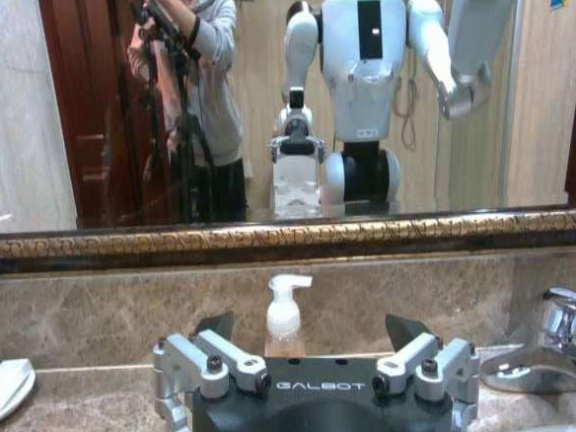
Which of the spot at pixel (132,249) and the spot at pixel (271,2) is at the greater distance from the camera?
The spot at pixel (271,2).
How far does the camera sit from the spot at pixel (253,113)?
98.5 inches.
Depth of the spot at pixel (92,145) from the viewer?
63.5 inches.
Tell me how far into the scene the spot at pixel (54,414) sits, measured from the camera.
16.1 inches.
